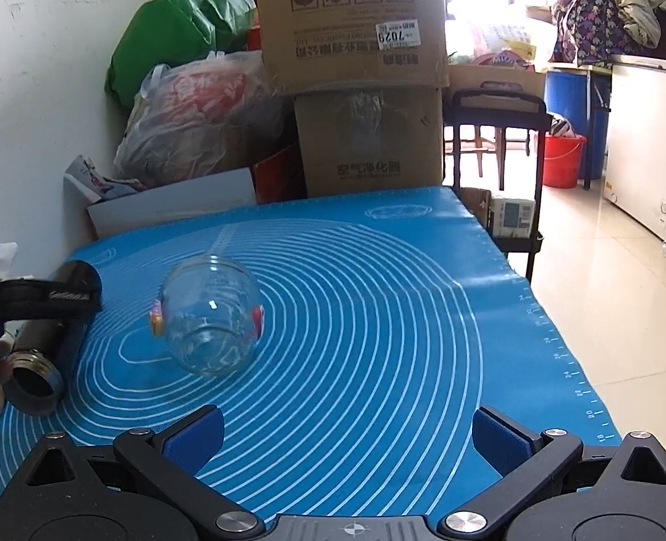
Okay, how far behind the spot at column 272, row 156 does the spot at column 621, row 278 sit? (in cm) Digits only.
37.9
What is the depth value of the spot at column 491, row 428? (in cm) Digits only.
10.7
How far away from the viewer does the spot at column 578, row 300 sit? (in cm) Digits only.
101.8
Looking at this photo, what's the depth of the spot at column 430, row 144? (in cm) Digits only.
60.7
